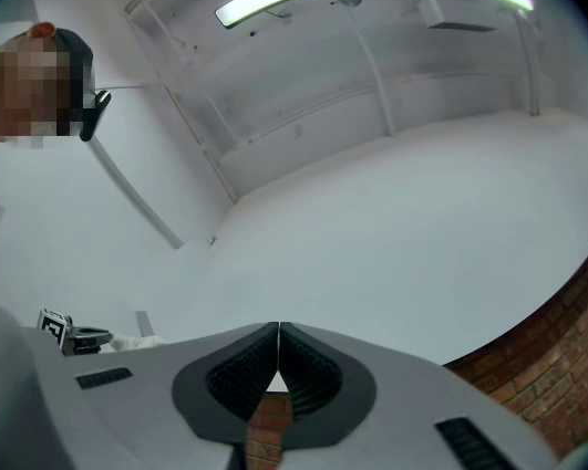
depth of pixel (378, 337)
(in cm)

37.1 centimetres

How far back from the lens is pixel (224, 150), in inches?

65.4 inches

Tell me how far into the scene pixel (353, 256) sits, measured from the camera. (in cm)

60.5 centimetres

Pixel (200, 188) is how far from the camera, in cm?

128.6 centimetres

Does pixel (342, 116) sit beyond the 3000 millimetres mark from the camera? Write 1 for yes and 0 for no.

0

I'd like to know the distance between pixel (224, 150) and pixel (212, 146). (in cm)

15.6 centimetres

